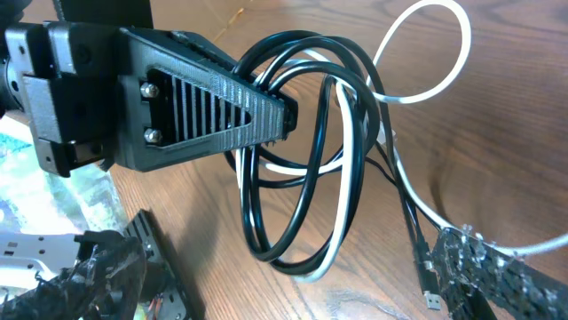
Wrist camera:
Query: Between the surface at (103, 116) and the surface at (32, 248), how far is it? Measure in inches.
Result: 13.1 inches.
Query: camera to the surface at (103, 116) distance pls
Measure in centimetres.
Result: 12.9 centimetres.
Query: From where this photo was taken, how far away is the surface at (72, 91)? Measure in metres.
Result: 0.115 metres.
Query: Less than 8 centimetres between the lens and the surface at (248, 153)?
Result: No.
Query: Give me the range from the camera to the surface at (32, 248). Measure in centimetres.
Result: 34.5 centimetres.
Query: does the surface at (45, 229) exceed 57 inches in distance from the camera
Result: No.
